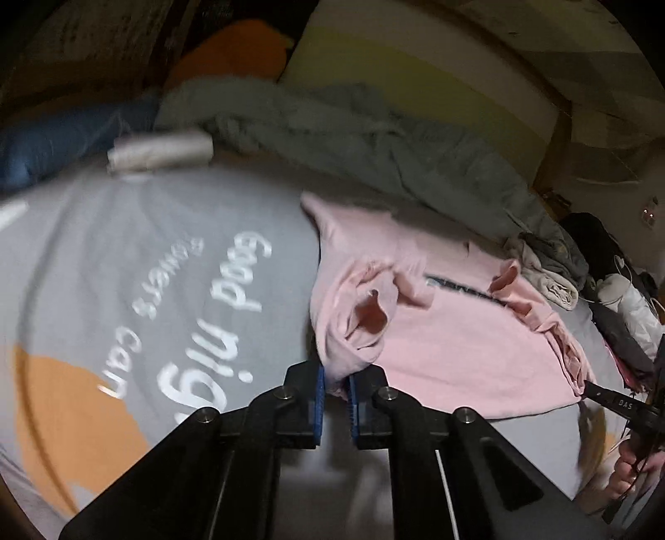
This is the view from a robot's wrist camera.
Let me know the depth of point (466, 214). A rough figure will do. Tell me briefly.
Point (466, 214) sits 57 cm from the camera.
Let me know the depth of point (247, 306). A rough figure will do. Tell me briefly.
Point (247, 306) sits 17 cm from the camera.
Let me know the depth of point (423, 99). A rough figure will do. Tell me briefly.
Point (423, 99) sits 87 cm from the camera.
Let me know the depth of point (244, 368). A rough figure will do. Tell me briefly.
Point (244, 368) sits 13 cm from the camera.
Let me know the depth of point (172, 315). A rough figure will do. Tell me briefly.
Point (172, 315) sits 14 cm from the camera.
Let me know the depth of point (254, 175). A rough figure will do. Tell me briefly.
Point (254, 175) sits 40 cm from the camera.
